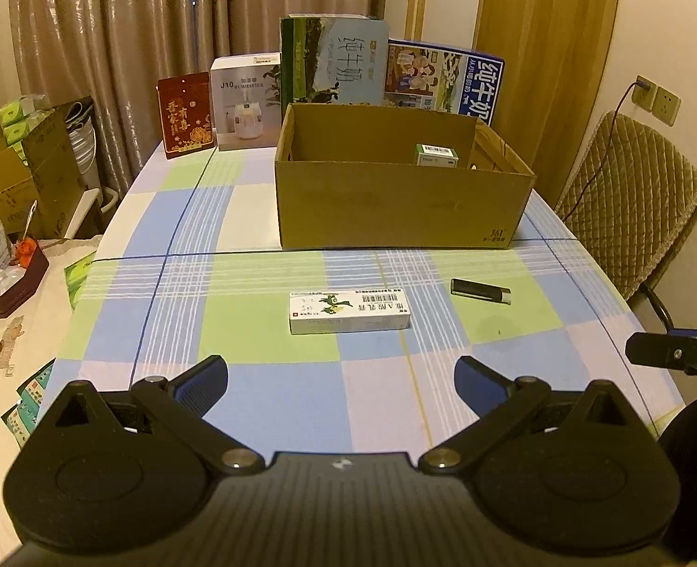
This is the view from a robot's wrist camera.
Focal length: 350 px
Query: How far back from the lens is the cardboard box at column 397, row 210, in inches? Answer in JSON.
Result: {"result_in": 16.4}
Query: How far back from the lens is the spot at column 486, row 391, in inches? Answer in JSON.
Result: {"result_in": 4.3}
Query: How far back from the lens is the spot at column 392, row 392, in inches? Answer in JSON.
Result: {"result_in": 12.5}
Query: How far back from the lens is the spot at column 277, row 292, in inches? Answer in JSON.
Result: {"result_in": 15.8}
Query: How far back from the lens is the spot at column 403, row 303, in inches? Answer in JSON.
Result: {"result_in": 14.4}
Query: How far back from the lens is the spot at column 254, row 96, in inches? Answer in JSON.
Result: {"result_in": 22.4}
